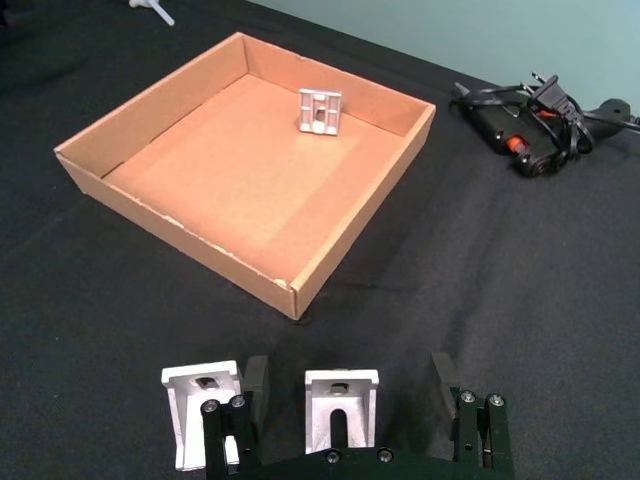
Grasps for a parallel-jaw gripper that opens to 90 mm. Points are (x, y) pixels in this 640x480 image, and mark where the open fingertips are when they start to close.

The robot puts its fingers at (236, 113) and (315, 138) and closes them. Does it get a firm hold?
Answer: No

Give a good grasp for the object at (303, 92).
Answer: [[292, 118], [346, 126]]

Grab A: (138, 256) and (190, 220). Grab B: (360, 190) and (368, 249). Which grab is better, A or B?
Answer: A

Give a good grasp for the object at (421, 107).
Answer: [[331, 204], [399, 233]]

